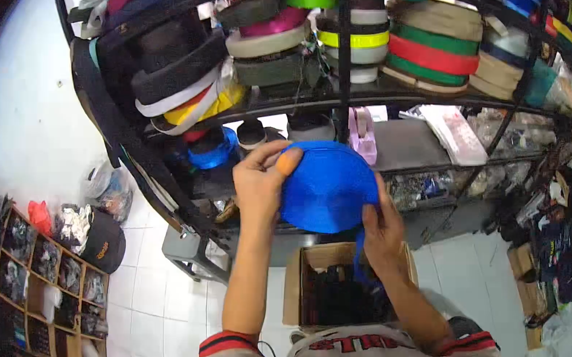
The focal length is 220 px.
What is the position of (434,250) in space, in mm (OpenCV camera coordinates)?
(1054, 513, 1272)

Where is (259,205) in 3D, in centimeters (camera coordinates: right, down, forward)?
(-3.2, 3.2, 26.5)

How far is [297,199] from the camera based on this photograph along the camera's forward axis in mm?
294

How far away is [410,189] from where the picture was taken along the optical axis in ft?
2.441

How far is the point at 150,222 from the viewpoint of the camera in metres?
1.893

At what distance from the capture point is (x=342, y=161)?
274 millimetres

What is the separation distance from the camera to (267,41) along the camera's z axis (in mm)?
348

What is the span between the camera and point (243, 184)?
0.277 metres

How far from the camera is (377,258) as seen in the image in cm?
28.8

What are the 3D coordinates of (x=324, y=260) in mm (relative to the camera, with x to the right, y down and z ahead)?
(150, 325, 831)

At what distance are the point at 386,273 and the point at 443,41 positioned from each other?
49.2 cm

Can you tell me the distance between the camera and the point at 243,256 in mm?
283

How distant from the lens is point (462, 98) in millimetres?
421

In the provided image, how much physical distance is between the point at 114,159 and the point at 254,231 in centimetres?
52.9

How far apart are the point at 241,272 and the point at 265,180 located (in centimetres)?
13.3

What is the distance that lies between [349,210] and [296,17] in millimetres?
334
